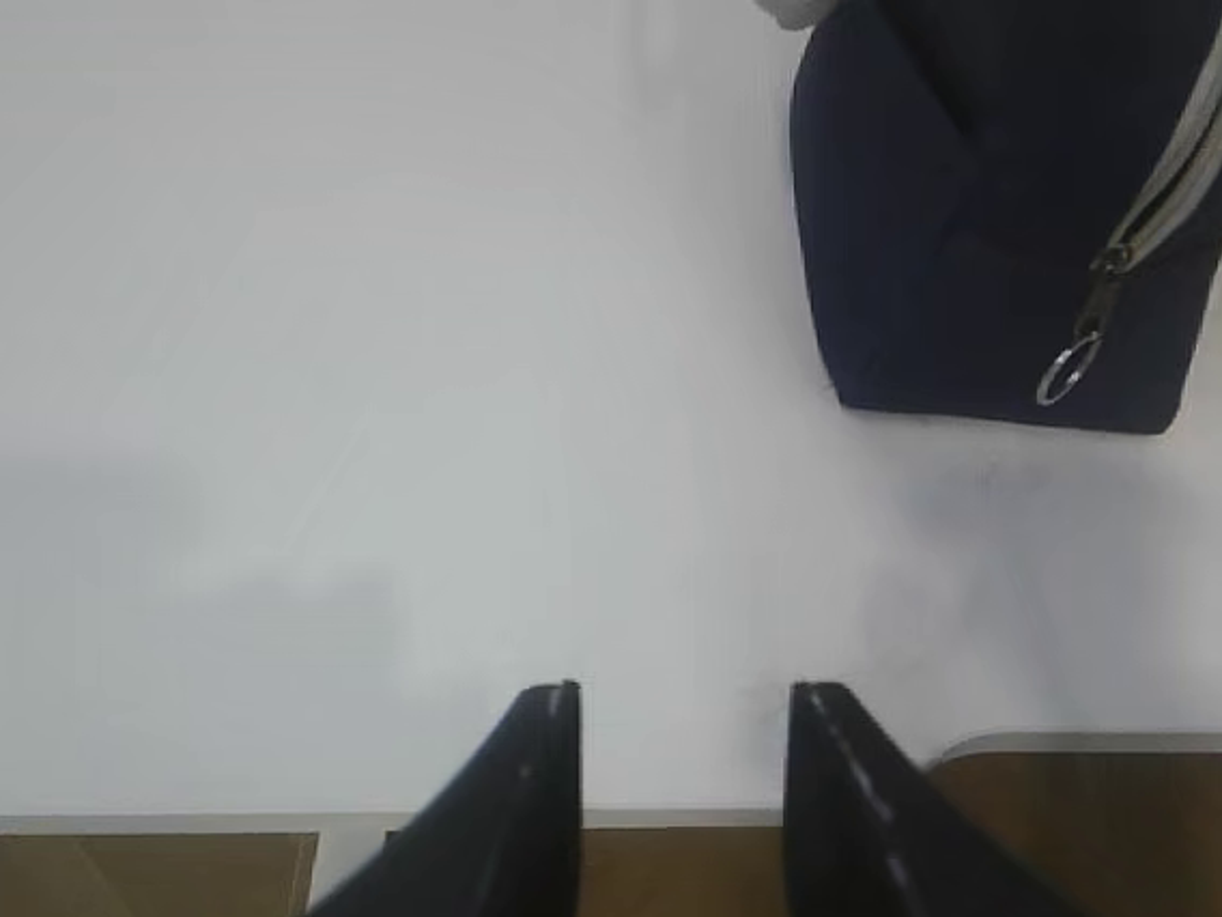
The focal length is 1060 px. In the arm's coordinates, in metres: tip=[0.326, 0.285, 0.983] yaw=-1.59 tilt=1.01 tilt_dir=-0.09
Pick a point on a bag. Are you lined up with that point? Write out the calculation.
Bag: at (990, 192)
Going straight down, the gripper lands: below the picture
Offset right in the picture ≈ 0.097 m
Offset up in the picture ≈ 0.209 m
Picture right, in the arm's axes = (cos(yaw), sin(yaw)) = (cos(-1.59), sin(-1.59)) = (-0.019, -1.000)
Picture up, in the arm's axes = (-sin(yaw), cos(yaw)) = (1.000, -0.019)
Move = offset right × picture right + offset up × picture up = 0.097 × (-0.019, -1.000) + 0.209 × (1.000, -0.019) = (0.207, -0.101) m
Target = tip + move = (0.326, 0.285) + (0.207, -0.101) = (0.533, 0.184) m
Length of the move = √(0.207² + (-0.101)²) = 0.230 m
Lined up (within 0.02 m)? 0.230 ≥ 0.02, so no
